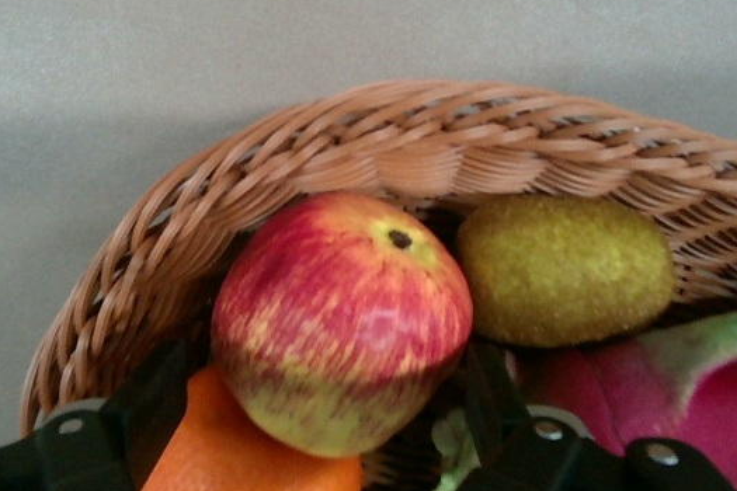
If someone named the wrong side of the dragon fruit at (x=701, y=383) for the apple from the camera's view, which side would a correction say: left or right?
left
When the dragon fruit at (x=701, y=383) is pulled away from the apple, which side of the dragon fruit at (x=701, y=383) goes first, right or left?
right
